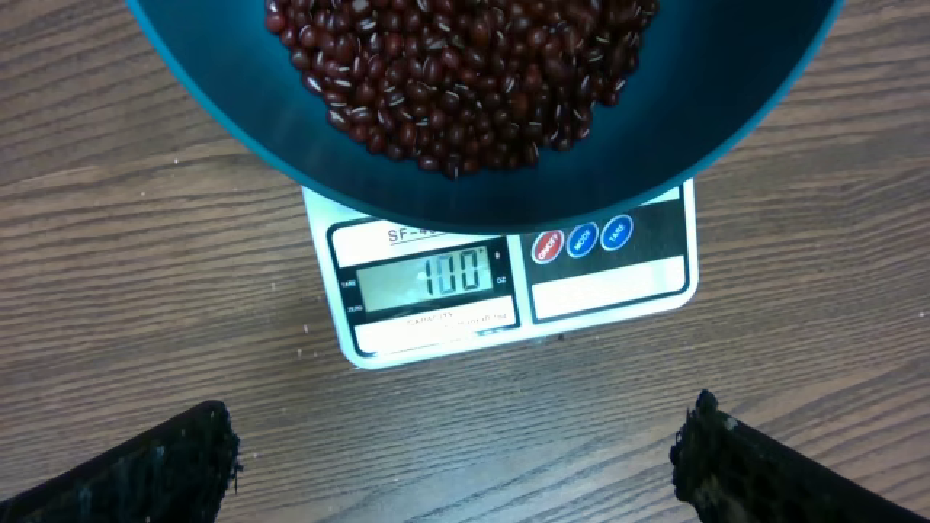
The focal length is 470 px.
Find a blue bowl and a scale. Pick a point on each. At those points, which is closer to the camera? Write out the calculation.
Blue bowl: at (728, 48), depth: about 12.7 cm
Scale: at (438, 295), depth: about 19.1 cm
Depths: 12.7 < 19.1
Answer: blue bowl
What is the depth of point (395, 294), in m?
0.189
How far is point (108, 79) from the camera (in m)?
0.190
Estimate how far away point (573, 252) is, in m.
0.191
